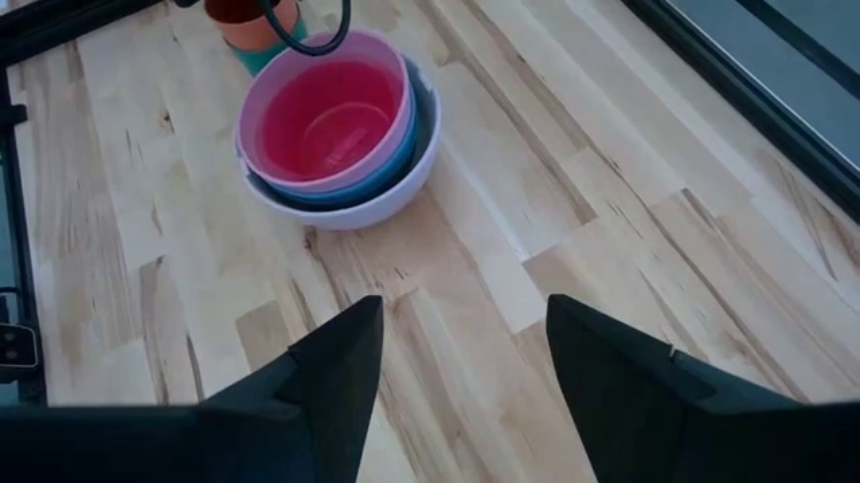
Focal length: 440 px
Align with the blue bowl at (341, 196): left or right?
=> left
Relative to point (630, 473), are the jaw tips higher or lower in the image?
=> higher
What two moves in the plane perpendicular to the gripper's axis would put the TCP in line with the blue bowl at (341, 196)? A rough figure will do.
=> left 0.08m, then down 0.03m
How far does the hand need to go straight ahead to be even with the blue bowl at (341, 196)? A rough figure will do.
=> 0.24m
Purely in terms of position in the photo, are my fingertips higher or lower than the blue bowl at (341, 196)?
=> lower
